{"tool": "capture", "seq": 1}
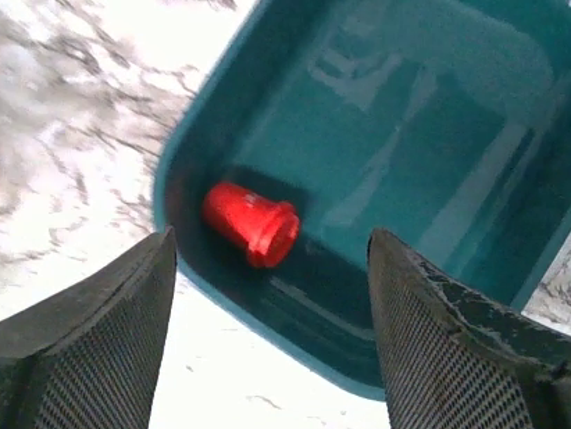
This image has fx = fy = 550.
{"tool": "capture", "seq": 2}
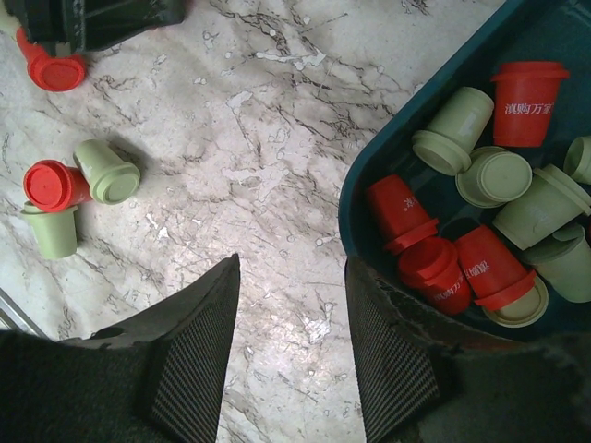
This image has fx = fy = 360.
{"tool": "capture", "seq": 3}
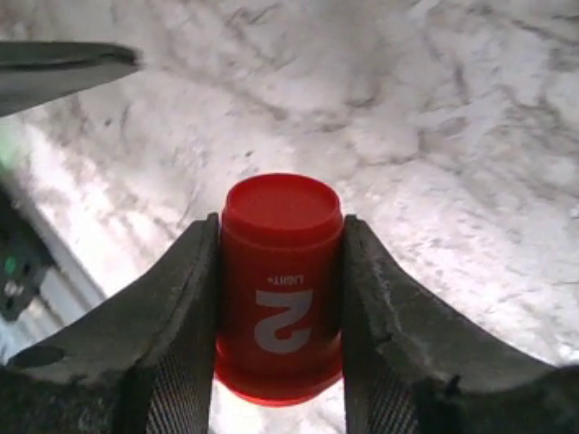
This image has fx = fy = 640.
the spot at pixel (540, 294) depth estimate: 0.278 meters
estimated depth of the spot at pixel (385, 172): 0.312 meters
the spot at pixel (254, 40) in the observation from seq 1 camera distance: 0.250 meters
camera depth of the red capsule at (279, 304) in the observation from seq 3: 0.095 meters
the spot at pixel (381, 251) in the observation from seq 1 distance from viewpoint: 0.130 meters
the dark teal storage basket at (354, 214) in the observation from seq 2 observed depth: 0.195 meters
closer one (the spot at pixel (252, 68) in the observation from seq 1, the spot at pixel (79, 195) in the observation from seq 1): The spot at pixel (252, 68) in the observation from seq 1
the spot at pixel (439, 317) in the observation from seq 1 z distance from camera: 0.088 meters
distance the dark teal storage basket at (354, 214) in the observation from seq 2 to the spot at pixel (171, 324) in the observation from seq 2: 0.132 meters
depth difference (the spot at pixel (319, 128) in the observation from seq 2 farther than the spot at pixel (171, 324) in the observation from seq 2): 0.164 meters
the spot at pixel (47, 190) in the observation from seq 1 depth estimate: 0.315 meters
